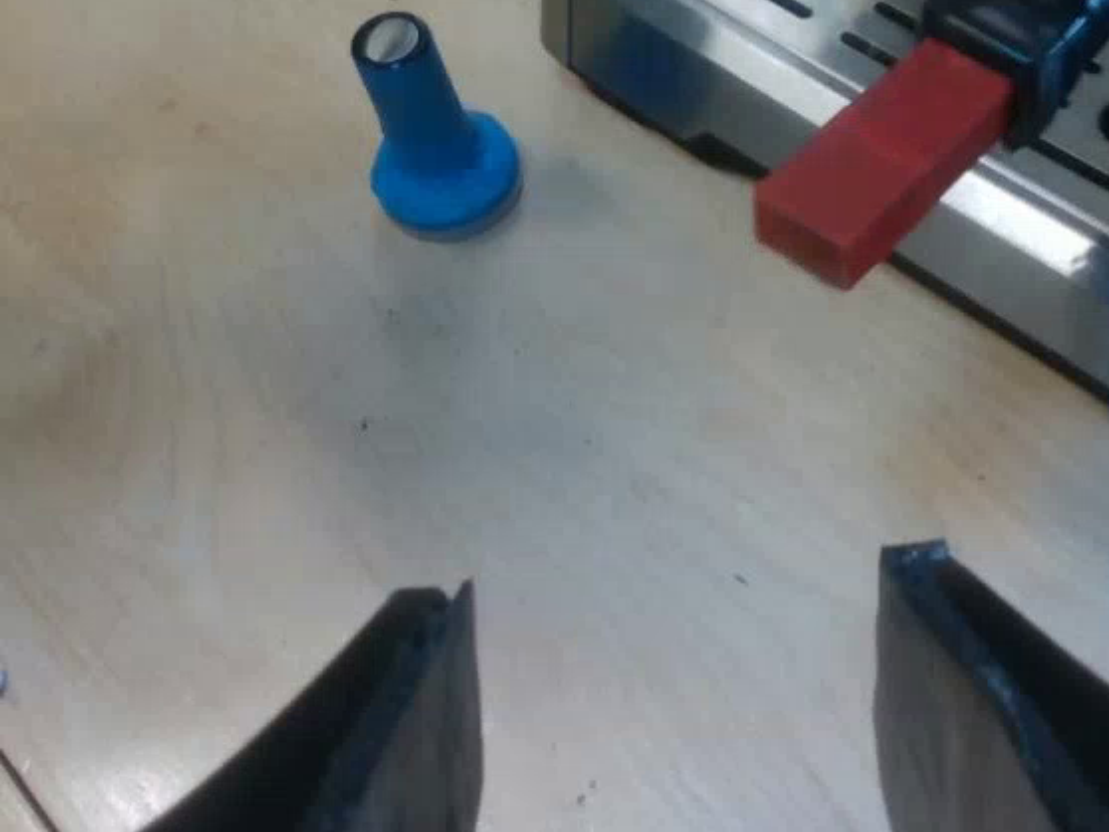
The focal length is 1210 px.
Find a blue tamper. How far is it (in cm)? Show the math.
Position in the image: (429, 132)
Edges: (350, 45), (486, 224)
Apparent size = sqrt((486 - 350)**2 + (224 - 45)**2) = 225 px
Physical size ~ 7.3 cm
Depth = focal length * physical size / apparent size = 1210 * 7.3 / 225 = 39.3 cm
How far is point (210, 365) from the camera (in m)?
0.41
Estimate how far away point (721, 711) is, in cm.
32.7
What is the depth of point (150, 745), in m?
0.34
